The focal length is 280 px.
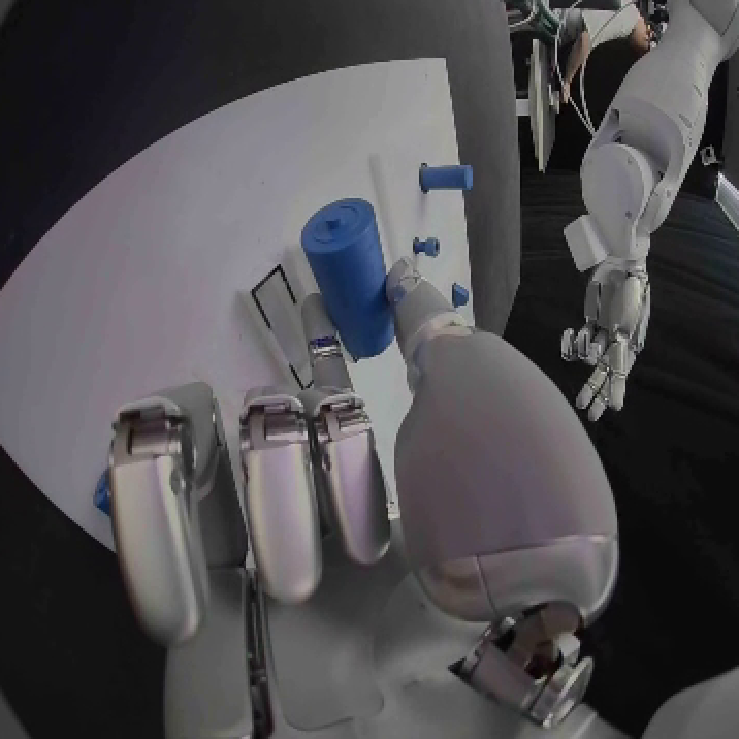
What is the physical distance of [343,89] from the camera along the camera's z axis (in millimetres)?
142

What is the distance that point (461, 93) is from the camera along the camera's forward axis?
261 mm

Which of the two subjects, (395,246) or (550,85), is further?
(550,85)

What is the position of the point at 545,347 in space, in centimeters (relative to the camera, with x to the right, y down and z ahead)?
(70.1, -6.7, 96.2)

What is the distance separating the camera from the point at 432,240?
0.212 meters

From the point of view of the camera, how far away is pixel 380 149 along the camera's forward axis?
0.176 m

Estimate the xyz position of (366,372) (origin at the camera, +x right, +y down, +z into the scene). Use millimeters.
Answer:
(-2, 2, 212)

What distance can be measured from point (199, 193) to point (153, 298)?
4.1cm

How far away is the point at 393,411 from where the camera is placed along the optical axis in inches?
9.92

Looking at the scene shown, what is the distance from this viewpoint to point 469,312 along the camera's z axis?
37.8 centimetres

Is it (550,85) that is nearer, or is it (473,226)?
(473,226)

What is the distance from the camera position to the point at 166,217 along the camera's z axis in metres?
0.092

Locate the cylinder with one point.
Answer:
(347, 273)

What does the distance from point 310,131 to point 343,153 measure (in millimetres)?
27

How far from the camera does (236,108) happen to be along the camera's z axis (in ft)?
0.333

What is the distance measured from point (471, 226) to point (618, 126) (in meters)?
0.224

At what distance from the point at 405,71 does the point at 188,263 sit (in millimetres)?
209

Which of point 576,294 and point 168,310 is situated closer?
point 168,310
